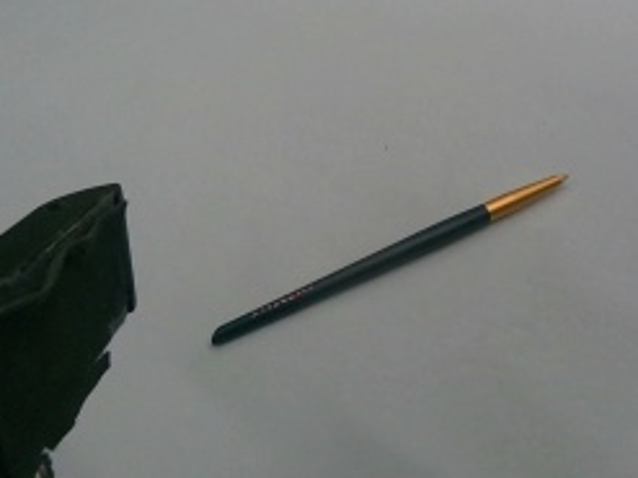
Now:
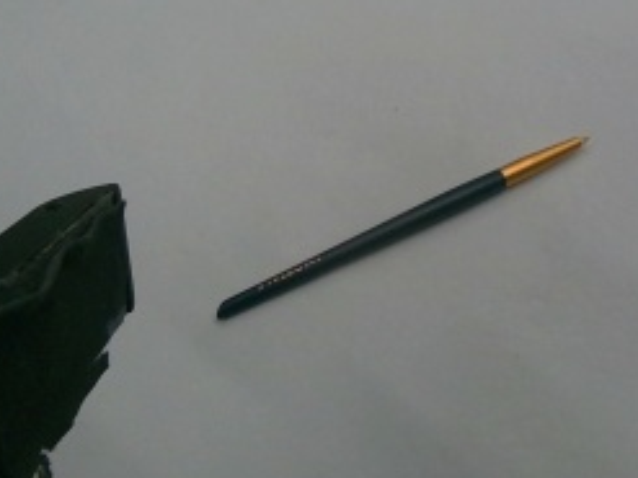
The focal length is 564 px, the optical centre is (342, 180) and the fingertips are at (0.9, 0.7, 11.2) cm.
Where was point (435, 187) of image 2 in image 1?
[422, 221]
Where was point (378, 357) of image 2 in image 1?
[366, 383]
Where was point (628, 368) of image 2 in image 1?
[609, 393]
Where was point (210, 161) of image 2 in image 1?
[207, 192]
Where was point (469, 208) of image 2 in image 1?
[455, 241]
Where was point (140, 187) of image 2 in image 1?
[140, 217]
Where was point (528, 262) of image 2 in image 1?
[511, 292]
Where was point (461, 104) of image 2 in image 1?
[448, 143]
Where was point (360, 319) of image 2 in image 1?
[349, 346]
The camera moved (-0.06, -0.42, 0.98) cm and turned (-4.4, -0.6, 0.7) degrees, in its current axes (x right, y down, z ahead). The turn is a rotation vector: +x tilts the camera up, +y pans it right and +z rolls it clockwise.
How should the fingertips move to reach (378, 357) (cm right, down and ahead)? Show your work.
In image 1: (366, 383)
Lens distortion: small
Corrected for the turn = (366, 383) rotated by (4.4, 0.6, -0.7) degrees = (373, 335)
Shift in y = 335 - 357 = -22 px
Pixels from centre = 335 - 180 = 155 px
Depth = (focal length · move down - pixels from centre · move ahead) / shift = (564 · (-0.42) - 155 · 0.98) / (-22) = (-236.88 - 151.9) / (-22) = -388.78 / (-22) = 17.7 cm
Right of the camera = (x - centre x) · depth / focal length = (378 - 342) · 17.7 / 564 = 1.1 cm
Down from the camera = (y - centre y) · depth / focal length = (357 - 180) · 17.7 / 564 = 5.6 cm
From the fingertips = (right, down, depth) - fingertips = (1.1, 5.6, 17.7) - (0.9, 0.7, 11.2) = (0.2, 4.9, 6.5) cm
Would closing now pinch that exact spot? no
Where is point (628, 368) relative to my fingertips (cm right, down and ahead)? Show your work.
In image 1: (609, 393)
Lens distortion: small
Corrected for the turn = (609, 393) rotated by (4.4, 0.6, -0.7) degrees = (612, 343)
Shift in y = 343 - 368 = -25 px
Pixels from centre = 343 - 180 = 163 px
Depth = (focal length · move down - pixels from centre · move ahead) / shift = (564 · (-0.42) - 163 · 0.98) / (-25) = (-236.88 - 159.74) / (-25) = -396.62 / (-25) = 15.9 cm
Right of the camera ≈ 8.2 cm
Down from the camera ≈ 5.4 cm
From the fingertips = (right, down, depth) - fingertips = (8.2, 5.4, 15.9) - (0.9, 0.7, 11.2) = (7.3, 4.7, 4.7) cm
Would closing now pinch that exact spot? no
